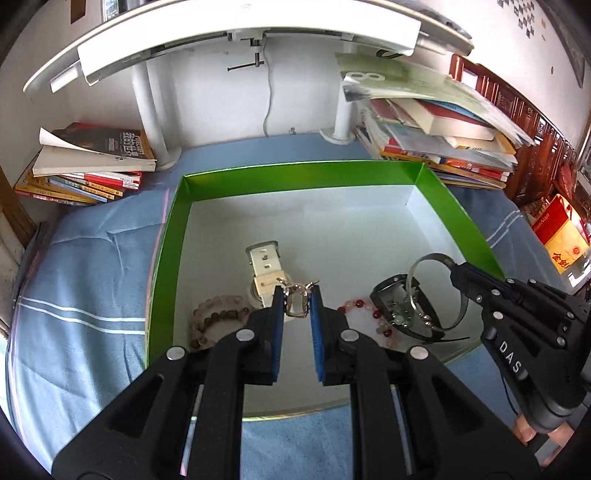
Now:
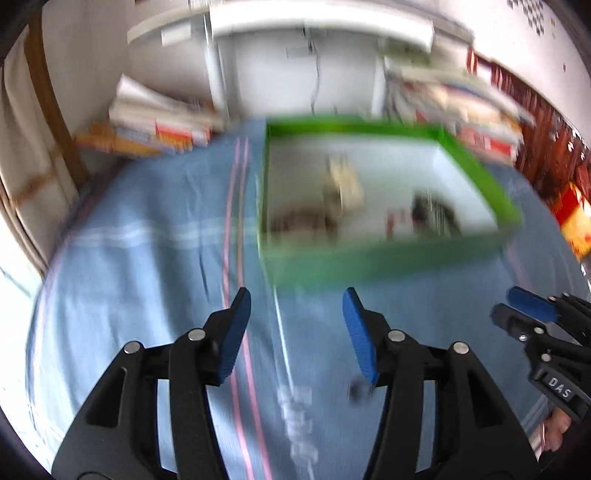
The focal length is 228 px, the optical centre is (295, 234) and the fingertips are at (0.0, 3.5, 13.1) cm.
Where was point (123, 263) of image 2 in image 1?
[64, 344]
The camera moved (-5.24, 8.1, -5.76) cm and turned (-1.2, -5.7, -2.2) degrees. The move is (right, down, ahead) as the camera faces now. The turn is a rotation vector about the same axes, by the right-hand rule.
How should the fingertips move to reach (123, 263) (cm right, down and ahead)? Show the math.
In image 1: (64, 344)
Lens distortion: too large to triangulate
Depth by eye ≈ 22.0 cm
Right of the camera ≈ -21.0 cm
Down from the camera ≈ 3.6 cm
Offset = (right, down, depth) − fingertips = (-21.0, 3.6, 22.0) − (0.0, 3.5, 13.1) = (-21.0, 0.1, 8.9) cm
Between the fingers? no
